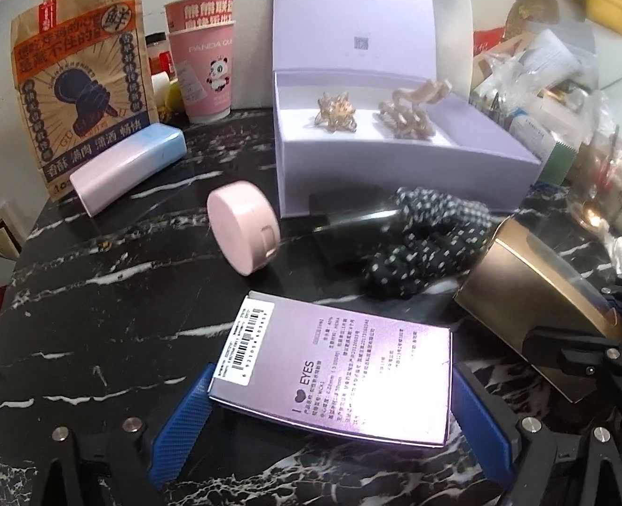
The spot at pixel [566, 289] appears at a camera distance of 9.2 cm.
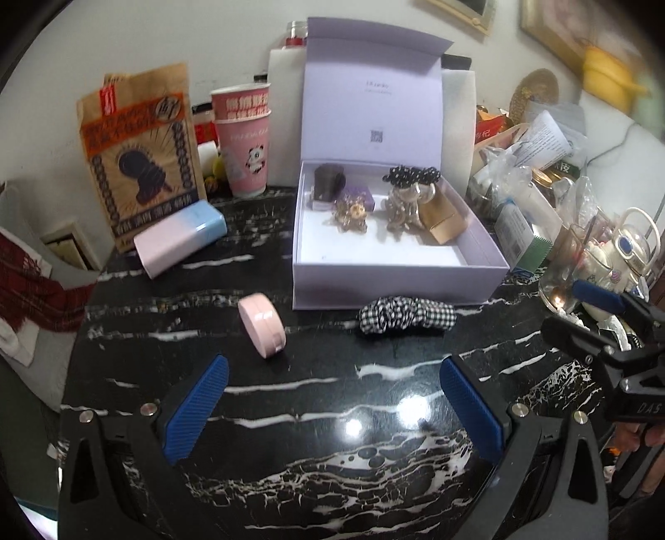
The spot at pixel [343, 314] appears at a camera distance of 24.5 cm.
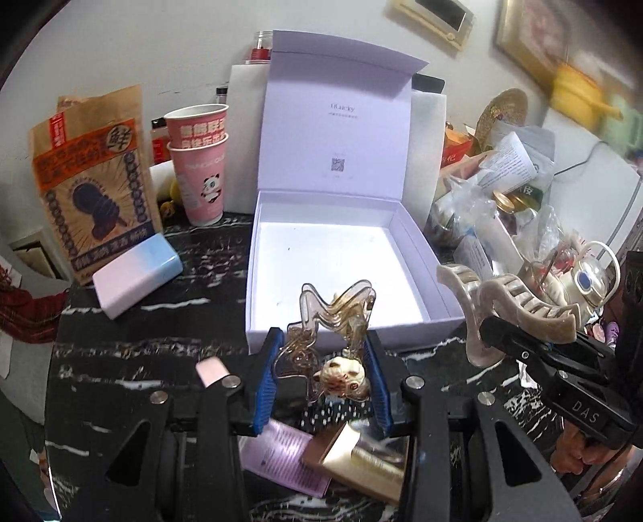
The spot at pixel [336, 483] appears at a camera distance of 15.5 cm.
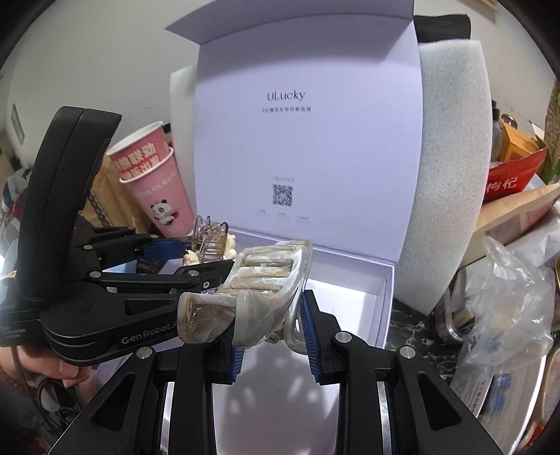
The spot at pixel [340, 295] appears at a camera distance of 21.9 cm.
